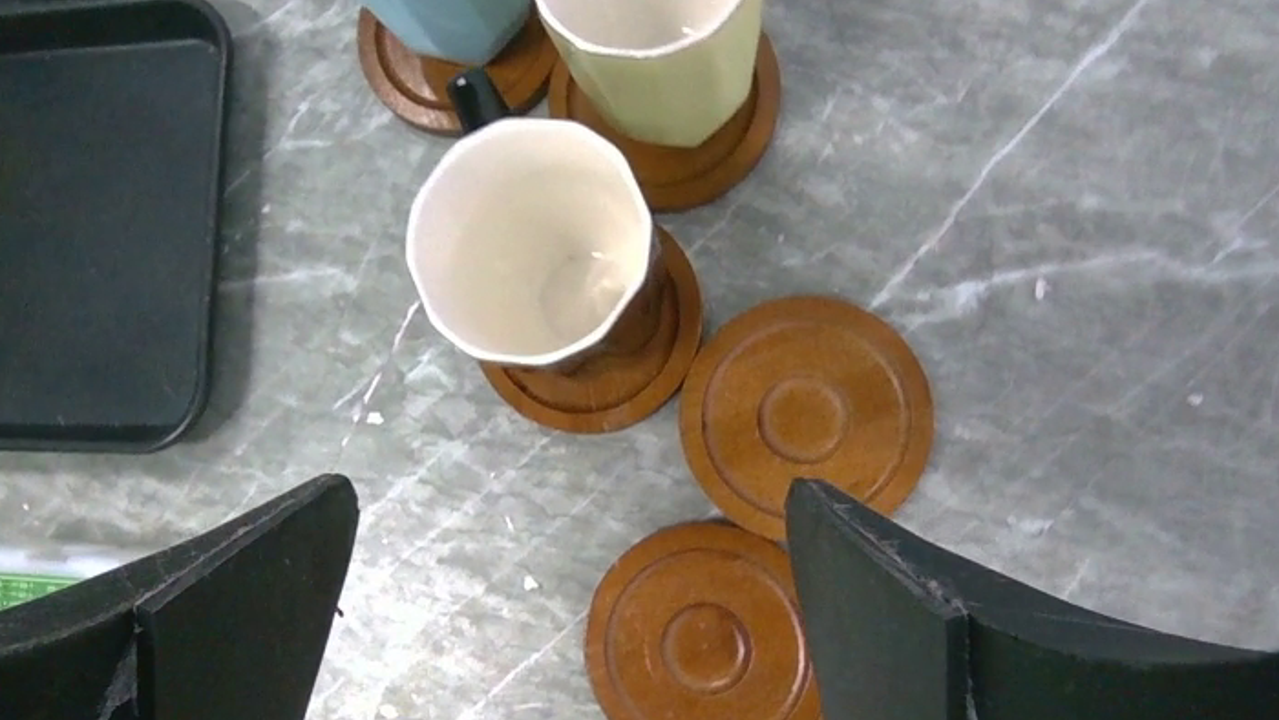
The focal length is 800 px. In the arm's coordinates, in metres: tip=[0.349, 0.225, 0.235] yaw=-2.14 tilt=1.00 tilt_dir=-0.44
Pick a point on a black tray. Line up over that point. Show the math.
Black tray: at (13, 338)
Going straight down, the gripper lands at: (685, 489)
Gap right in the picture ≈ -0.370 m
Gap up in the picture ≈ 0.083 m
Picture right, in the arm's axes = (cos(yaw), sin(yaw)) = (cos(-2.14), sin(-2.14)) = (-0.539, -0.842)
Picture up, in the arm's axes = (-sin(yaw), cos(yaw)) = (0.842, -0.539)
Move = gap right × picture right + gap up × picture up = -0.370 × (-0.539, -0.842) + 0.083 × (0.842, -0.539) = (0.269, 0.267) m
Goal = tip + move = (0.349, 0.225) + (0.269, 0.267) = (0.618, 0.492) m
Distance to move = √(0.269² + 0.267²) = 0.379 m
Lined up before moving (within 0.02 m)? 0.379 ≥ 0.02, so no
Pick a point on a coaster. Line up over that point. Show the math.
Coaster: at (697, 653)
Going straight down, the gripper lands at: (685, 489)
Gap right in the picture ≈ 0.005 m
Gap up in the picture ≈ -0.073 m
Picture right, in the arm's axes = (cos(yaw), sin(yaw)) = (cos(-2.14), sin(-2.14)) = (-0.539, -0.842)
Picture up, in the arm's axes = (-sin(yaw), cos(yaw)) = (0.842, -0.539)
Move = gap right × picture right + gap up × picture up = 0.005 × (-0.539, -0.842) + (-0.073) × (0.842, -0.539) = (-0.064, 0.035) m
Goal = tip + move = (0.349, 0.225) + (-0.064, 0.035) = (0.285, 0.260) m
Distance to move = √((-0.064)² + 0.035²) = 0.073 m
Lined up before moving (within 0.02 m)? 0.073 ≥ 0.02, so no
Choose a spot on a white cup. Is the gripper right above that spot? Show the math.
White cup: at (530, 253)
Going straight down, the gripper lands at: (685, 489)
Gap right in the picture ≈ -0.059 m
Gap up in the picture ≈ 0.100 m
Picture right, in the arm's axes = (cos(yaw), sin(yaw)) = (cos(-2.14), sin(-2.14)) = (-0.539, -0.842)
Picture up, in the arm's axes = (-sin(yaw), cos(yaw)) = (0.842, -0.539)
Move = gap right × picture right + gap up × picture up = -0.059 × (-0.539, -0.842) + 0.100 × (0.842, -0.539) = (0.116, -0.004) m
Goal = tip + move = (0.349, 0.225) + (0.116, -0.004) = (0.465, 0.221) m
Distance to move = √(0.116² + (-0.004)²) = 0.116 m
Lined up (within 0.02 m)? 0.116 ≥ 0.02, so no
